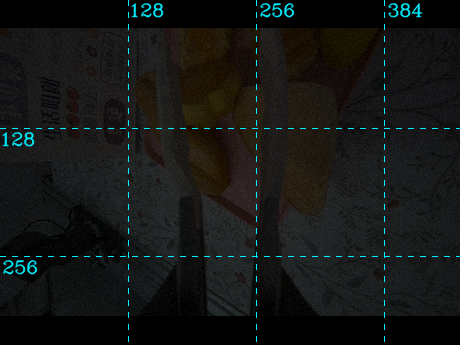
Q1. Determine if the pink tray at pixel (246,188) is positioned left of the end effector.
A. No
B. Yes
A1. A. No

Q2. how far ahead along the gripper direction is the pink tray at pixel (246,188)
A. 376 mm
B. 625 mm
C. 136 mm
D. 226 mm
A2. C. 136 mm

